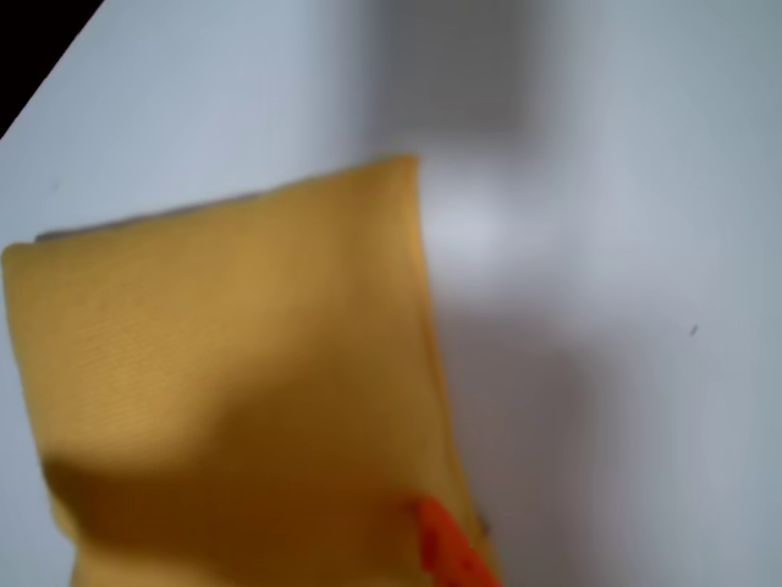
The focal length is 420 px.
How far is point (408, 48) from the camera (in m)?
0.101
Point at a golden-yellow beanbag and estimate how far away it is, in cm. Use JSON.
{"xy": [232, 378], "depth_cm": 9.9}
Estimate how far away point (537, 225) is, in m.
0.104
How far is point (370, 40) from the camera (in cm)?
10.1
